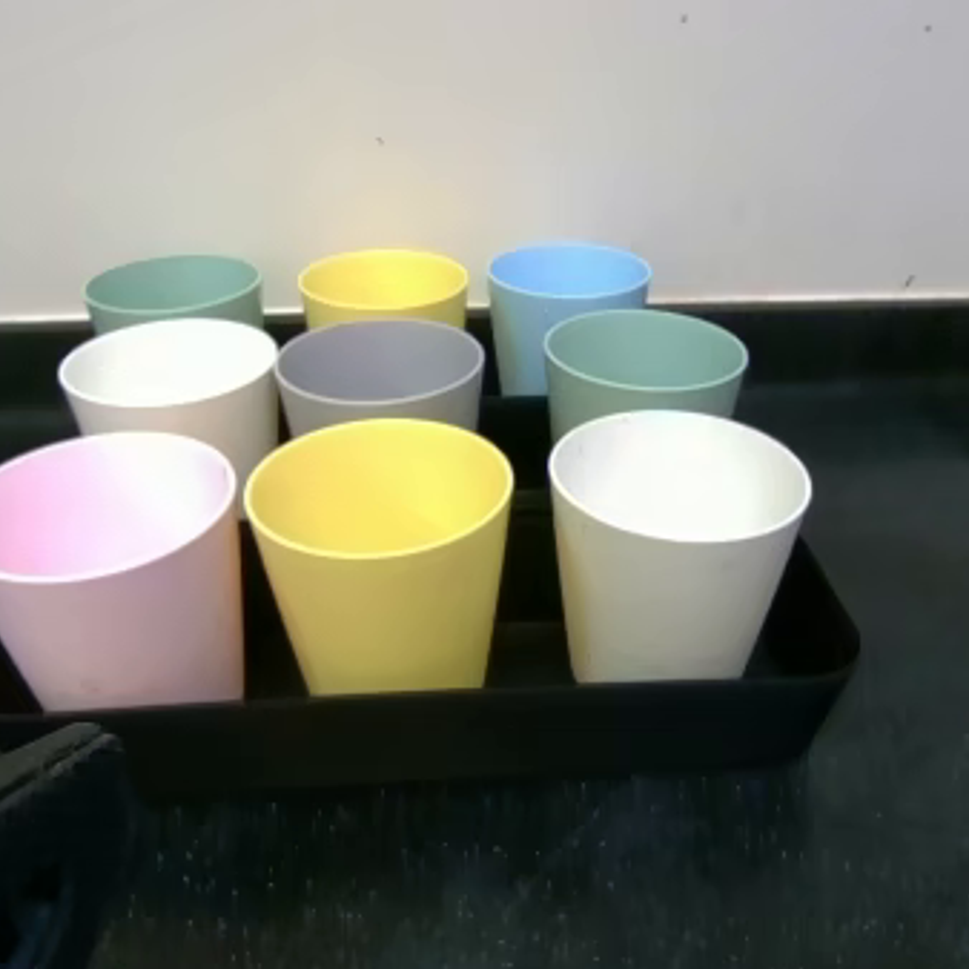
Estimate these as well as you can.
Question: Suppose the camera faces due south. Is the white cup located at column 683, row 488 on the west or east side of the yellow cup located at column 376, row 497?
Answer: west

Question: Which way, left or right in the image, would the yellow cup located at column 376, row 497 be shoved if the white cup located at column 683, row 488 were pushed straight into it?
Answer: left

